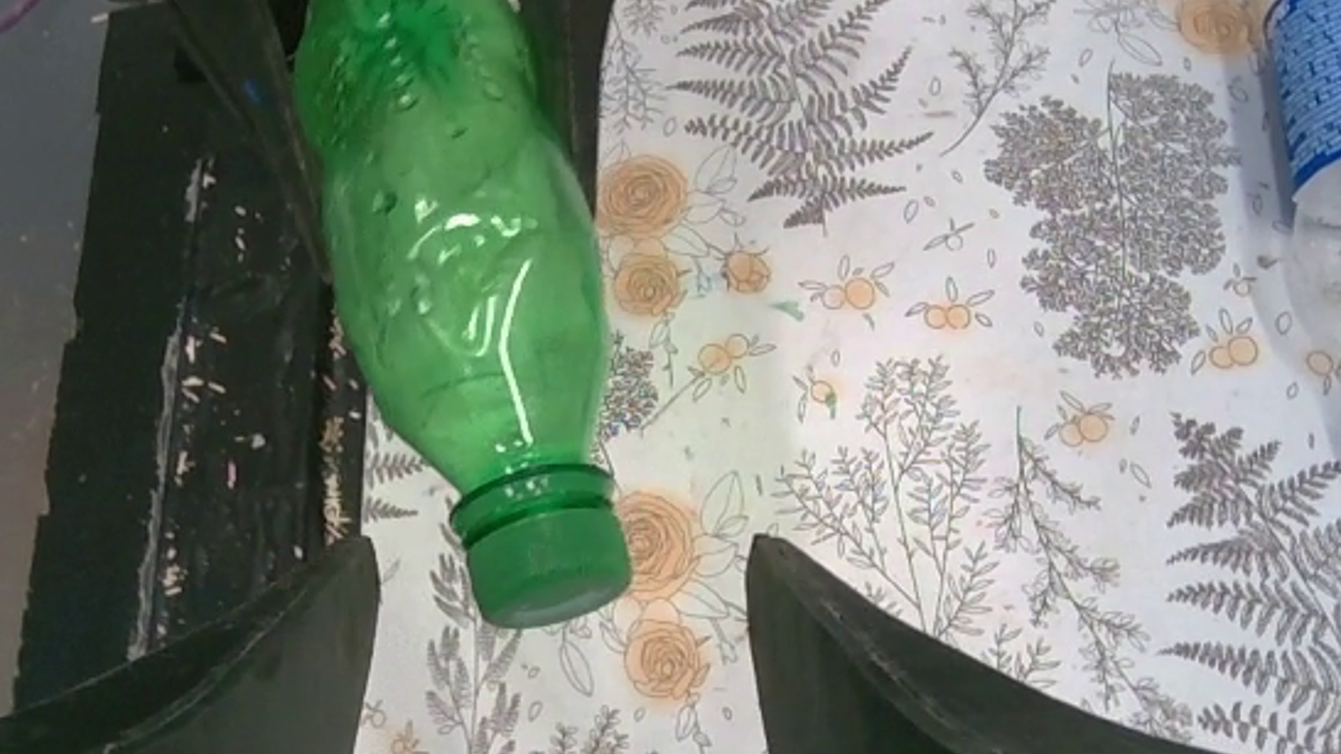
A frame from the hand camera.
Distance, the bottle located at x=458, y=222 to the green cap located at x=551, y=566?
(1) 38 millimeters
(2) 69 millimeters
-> (2)
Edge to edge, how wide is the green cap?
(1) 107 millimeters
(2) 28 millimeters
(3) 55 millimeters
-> (2)
